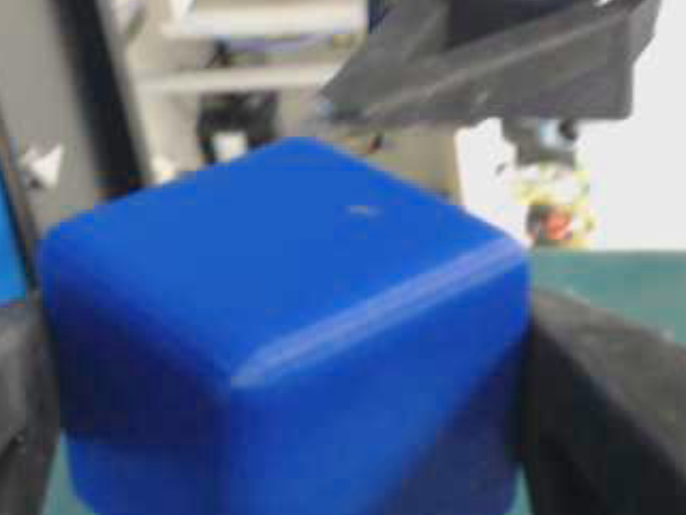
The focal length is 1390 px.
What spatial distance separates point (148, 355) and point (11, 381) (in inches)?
0.66

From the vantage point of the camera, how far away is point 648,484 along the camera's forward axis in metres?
0.109

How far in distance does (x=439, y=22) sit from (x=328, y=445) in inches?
7.54

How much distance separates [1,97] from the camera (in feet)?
2.406

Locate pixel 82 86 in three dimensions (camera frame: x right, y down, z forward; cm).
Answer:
(-15.6, -10.3, 82.7)

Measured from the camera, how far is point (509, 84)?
280 millimetres

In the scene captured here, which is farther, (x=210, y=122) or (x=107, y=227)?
(x=210, y=122)

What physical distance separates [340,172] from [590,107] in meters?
0.156

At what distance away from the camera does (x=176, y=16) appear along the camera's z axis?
1.080 meters

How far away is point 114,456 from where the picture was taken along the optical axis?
143 millimetres

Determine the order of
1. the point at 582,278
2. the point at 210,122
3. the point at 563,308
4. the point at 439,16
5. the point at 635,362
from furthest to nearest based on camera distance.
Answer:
the point at 210,122 > the point at 582,278 > the point at 439,16 > the point at 563,308 > the point at 635,362

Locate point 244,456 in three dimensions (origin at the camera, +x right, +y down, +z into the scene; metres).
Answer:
(-0.009, 0.017, 0.121)

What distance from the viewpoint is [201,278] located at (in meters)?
0.130

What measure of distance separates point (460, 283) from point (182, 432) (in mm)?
29

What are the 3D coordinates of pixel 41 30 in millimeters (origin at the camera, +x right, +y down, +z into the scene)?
(-170, -128, 775)

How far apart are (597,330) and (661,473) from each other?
3.0 centimetres

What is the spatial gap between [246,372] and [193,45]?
2365mm

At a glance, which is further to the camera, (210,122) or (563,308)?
(210,122)

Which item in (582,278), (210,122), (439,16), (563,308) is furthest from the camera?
(210,122)

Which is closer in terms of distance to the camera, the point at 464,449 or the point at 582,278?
the point at 464,449

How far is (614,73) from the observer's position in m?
0.294

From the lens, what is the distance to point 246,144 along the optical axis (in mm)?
2434

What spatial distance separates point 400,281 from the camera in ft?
0.422
